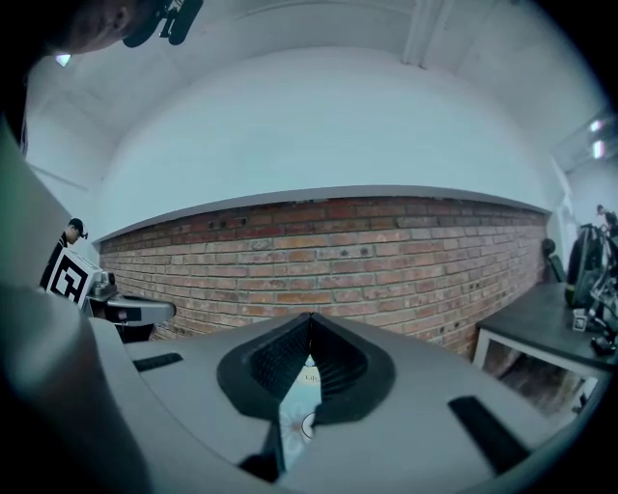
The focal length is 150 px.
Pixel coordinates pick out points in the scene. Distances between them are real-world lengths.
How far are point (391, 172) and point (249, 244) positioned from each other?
0.654 m

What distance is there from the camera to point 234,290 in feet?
1.979

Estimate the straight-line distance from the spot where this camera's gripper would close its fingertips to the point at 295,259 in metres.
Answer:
0.495

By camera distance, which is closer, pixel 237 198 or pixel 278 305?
pixel 237 198

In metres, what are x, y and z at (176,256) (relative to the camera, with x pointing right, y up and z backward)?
(-0.765, -0.067, -0.660)

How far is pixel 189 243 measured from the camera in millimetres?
659

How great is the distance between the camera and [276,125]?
0.543 m

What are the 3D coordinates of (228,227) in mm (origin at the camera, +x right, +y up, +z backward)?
(-393, 83, -647)

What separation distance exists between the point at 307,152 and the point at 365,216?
0.352 m

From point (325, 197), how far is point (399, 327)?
0.636 m

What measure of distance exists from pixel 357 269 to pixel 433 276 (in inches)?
14.34

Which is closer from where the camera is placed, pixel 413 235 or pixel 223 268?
pixel 413 235

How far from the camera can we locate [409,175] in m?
0.461

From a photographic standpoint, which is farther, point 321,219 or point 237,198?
point 321,219

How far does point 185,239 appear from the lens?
0.665 m

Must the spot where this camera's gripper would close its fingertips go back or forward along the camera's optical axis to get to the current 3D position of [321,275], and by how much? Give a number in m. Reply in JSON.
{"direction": "forward", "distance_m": 0.476}

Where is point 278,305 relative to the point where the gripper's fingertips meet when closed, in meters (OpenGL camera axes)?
(-0.125, -0.204, -0.472)

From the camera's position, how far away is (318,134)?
20.33 inches

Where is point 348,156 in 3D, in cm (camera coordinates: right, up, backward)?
(14.4, 33.1, -49.1)

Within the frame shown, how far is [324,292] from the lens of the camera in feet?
1.871

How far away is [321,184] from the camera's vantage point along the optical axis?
19.12 inches

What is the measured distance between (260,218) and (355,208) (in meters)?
0.427

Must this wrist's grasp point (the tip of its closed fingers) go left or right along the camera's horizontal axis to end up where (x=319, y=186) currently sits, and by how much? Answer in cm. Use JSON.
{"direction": "right", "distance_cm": 3.9}

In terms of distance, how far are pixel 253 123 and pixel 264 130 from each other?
0.095 m

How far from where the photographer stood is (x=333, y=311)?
556 mm
